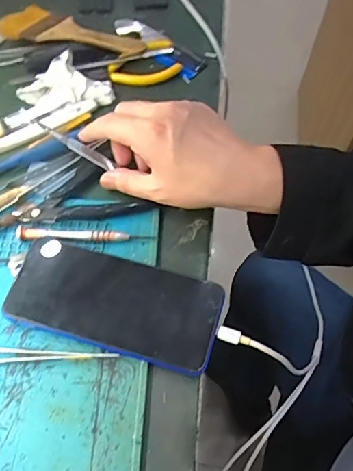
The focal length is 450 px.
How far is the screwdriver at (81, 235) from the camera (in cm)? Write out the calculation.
Edges: (15, 233), (147, 237)
Physical size across the view: about 11.1 cm
Size in the image = sqrt((147 - 15)^2 + (237 - 233)^2) = 132 px
Distance from the camera = focal length * physical size / size in the image = 450 * 11.1 / 132 = 37.8 cm
